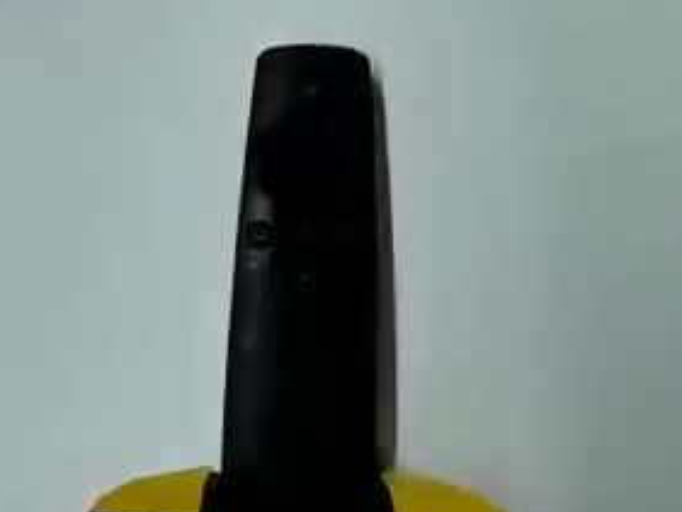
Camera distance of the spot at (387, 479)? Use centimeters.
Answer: Depth: 10 centimeters.
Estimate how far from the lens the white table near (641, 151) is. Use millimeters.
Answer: Estimated at 146 millimeters.
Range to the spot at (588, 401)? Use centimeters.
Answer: Roughly 13 centimeters from the viewpoint.
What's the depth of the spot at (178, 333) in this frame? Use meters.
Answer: 0.16 meters or so.
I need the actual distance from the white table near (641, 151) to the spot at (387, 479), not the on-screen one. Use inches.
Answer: It comes to 5 inches.
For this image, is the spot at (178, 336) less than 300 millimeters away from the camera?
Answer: Yes.
